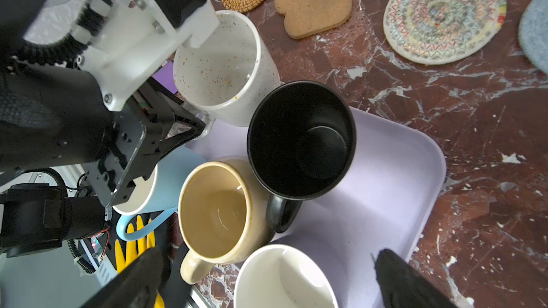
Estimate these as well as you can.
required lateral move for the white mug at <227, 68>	left
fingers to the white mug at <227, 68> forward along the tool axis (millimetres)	218
